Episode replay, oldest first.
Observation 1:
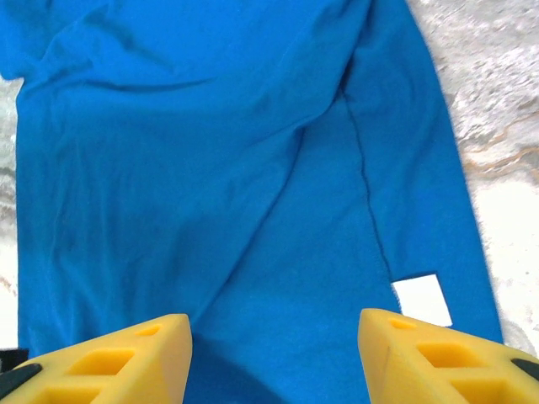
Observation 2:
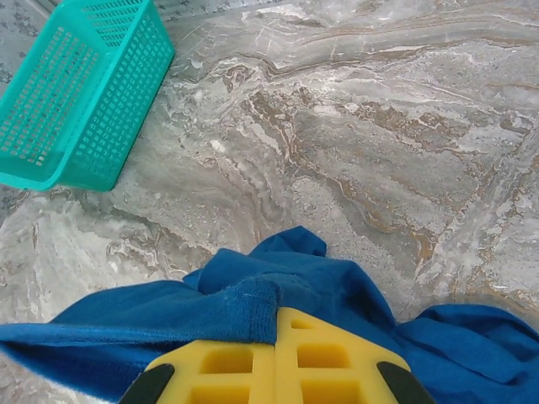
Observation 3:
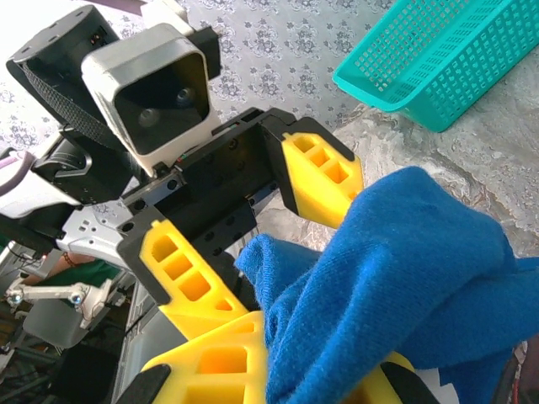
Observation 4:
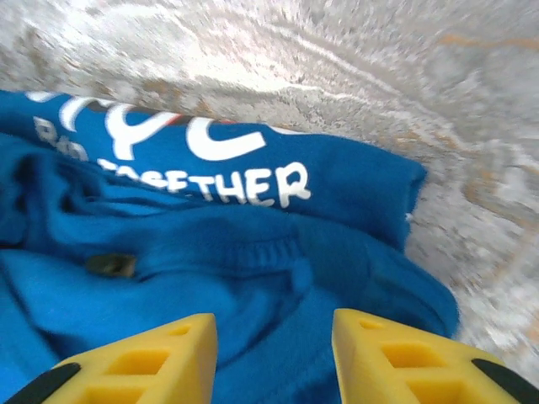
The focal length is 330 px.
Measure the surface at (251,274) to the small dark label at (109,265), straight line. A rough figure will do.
6 centimeters
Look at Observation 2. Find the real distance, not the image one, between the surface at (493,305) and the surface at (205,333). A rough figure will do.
29 centimeters
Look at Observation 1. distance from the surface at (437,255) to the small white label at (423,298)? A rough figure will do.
3 centimeters
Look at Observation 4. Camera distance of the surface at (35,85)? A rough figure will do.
18 centimeters
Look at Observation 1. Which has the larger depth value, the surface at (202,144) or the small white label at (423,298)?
The surface at (202,144)
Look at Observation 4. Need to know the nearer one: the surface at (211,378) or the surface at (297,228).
The surface at (211,378)
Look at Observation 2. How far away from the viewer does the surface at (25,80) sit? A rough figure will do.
57 centimeters
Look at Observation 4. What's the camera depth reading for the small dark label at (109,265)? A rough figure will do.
13 centimeters
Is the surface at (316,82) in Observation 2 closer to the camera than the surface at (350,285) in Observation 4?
No
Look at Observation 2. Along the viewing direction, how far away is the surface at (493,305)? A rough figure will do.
27 centimeters
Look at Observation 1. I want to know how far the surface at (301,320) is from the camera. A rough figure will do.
23 centimeters
